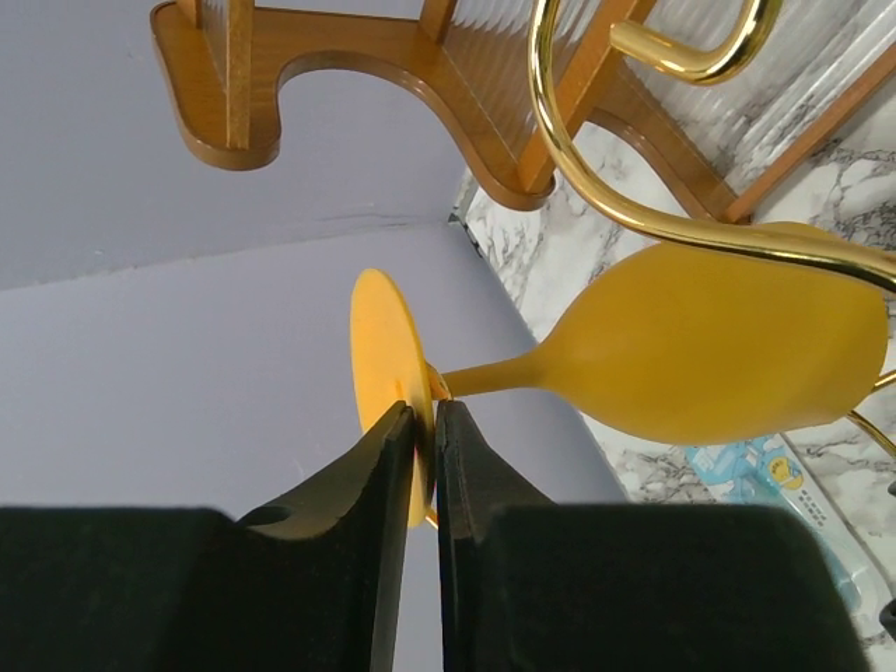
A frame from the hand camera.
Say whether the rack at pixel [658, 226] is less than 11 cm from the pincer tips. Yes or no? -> Yes.
